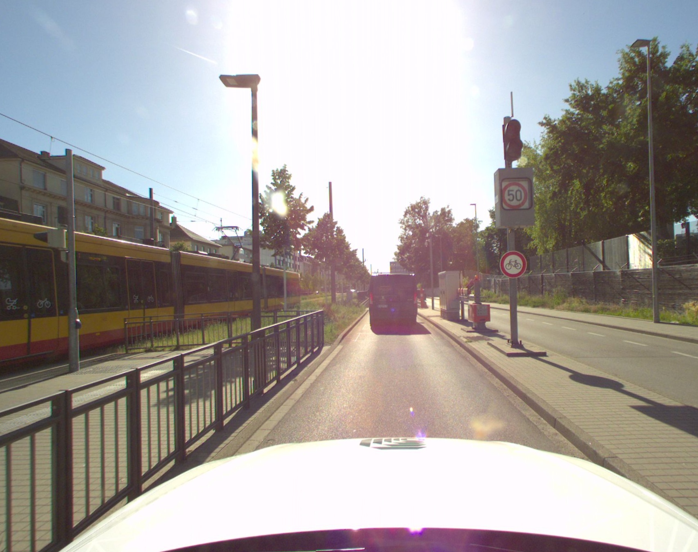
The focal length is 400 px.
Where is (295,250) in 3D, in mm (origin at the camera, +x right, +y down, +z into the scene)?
(-1854, -889, 14747)

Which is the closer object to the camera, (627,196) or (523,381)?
(523,381)

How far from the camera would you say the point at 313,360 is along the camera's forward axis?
8.19 meters

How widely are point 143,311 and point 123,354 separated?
3.21m

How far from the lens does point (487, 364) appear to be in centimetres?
717

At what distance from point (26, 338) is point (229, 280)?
470 inches

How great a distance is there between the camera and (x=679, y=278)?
14.6m

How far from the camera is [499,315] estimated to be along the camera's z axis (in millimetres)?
19594

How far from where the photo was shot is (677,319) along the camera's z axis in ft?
42.0

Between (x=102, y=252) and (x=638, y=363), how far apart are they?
13531mm

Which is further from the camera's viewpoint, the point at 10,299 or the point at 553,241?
the point at 553,241

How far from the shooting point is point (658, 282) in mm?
15646

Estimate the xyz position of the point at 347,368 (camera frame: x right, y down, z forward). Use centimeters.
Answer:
(1, 171, 741)

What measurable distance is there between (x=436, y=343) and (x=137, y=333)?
9.54 m

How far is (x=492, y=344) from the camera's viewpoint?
8771 millimetres

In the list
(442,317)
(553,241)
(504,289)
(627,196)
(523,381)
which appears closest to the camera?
(523,381)

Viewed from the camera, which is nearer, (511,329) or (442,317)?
(511,329)

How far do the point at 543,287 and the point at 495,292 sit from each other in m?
12.2

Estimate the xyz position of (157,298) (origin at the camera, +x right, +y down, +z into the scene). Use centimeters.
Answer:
(-645, 76, 1426)

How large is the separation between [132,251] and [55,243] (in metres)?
4.59

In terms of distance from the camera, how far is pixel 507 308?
86.4 ft

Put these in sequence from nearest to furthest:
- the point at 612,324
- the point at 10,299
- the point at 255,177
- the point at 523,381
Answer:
1. the point at 523,381
2. the point at 255,177
3. the point at 10,299
4. the point at 612,324

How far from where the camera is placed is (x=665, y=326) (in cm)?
1191
